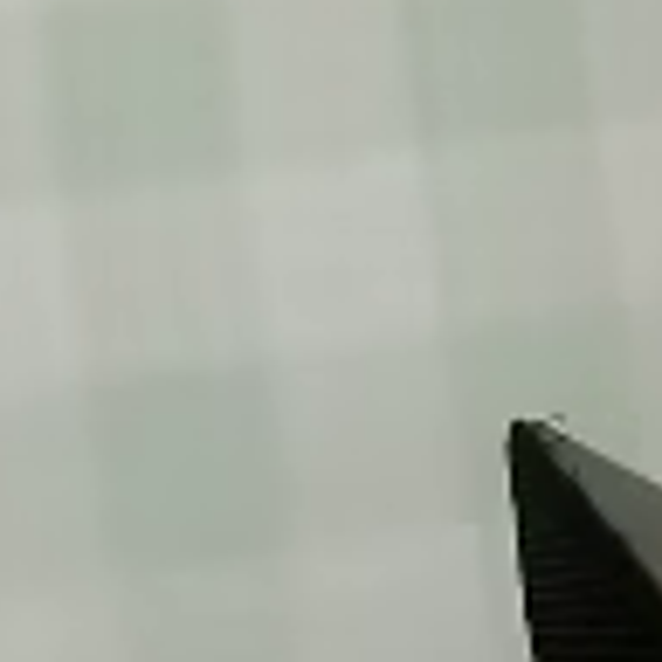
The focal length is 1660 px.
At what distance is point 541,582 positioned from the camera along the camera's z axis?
0.389 feet

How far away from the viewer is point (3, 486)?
0.34 meters

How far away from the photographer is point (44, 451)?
1.128 ft

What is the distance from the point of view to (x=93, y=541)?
34.4cm

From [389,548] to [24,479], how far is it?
3.06 inches

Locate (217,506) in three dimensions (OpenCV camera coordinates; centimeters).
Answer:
(-2.4, 3.7, 34.8)

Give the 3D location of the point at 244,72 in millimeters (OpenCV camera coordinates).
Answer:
(-18, -55, 352)

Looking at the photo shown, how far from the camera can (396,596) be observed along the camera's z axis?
1.158 feet

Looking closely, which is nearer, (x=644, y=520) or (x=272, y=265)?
(x=644, y=520)

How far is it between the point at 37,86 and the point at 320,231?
6.7cm

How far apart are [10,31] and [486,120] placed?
0.10 metres

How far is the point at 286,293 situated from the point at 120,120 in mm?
51

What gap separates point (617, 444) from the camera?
1.181 ft

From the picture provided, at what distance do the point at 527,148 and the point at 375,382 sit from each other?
0.06 metres

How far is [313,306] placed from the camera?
35.2cm

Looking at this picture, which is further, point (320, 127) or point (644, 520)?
point (320, 127)

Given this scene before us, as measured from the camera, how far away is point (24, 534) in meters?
0.34

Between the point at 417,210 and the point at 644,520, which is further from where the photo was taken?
the point at 417,210

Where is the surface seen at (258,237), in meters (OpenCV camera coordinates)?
(-0.015, -0.020, 0.351)

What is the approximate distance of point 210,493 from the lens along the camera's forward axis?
34.8 centimetres

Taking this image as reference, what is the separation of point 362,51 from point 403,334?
6.1 cm
